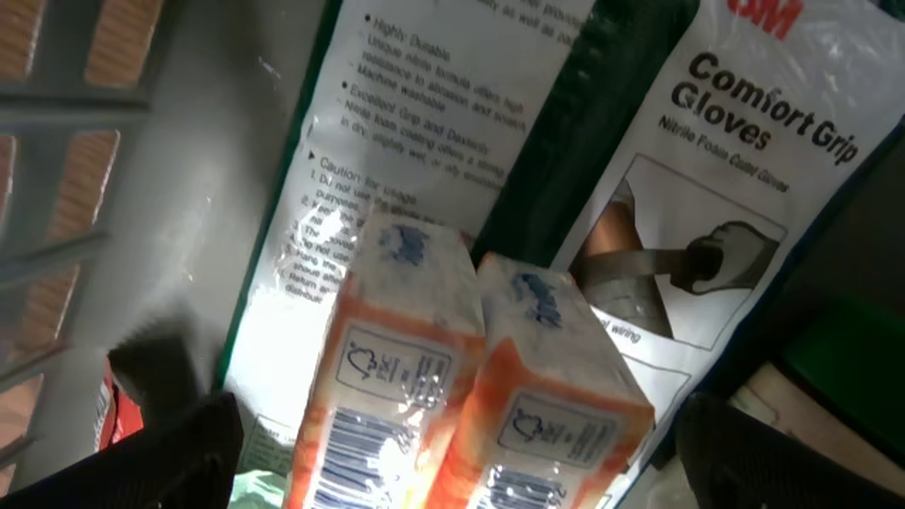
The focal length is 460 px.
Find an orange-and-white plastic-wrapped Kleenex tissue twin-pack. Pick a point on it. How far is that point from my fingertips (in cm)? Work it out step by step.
Where the fingertips would meet: pixel (451, 417), depth: about 9.5 cm
Orange-and-white plastic-wrapped Kleenex tissue twin-pack: pixel (406, 344), depth: about 6.8 cm
Ahead = object depth - fingertip depth = 6.8 - 9.5 = -2.7 cm
Right of the fingertips: about -0.6 cm
Down from the fingertips: about -2.1 cm
Straight-line distance = sqrt(ahead^2 + right^2 + down^2) = sqrt((-2.7)^2 + (-0.6)^2 + (-2.1)^2) = 3.5 cm
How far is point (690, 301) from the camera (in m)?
0.120
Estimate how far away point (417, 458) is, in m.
0.075
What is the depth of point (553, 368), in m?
0.071
